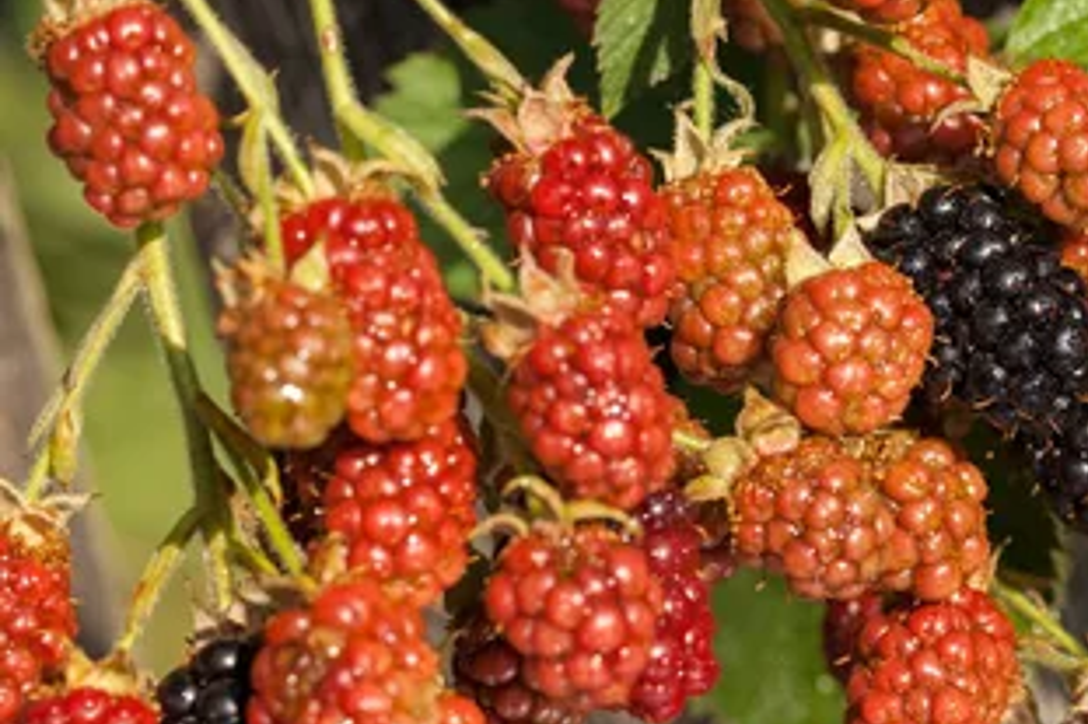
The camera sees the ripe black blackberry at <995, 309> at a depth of 15.4 in.
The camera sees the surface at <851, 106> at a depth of 17.0 in.
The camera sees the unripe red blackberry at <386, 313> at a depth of 14.1 in.
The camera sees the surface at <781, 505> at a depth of 15.2 in.
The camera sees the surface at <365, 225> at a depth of 14.3 in.
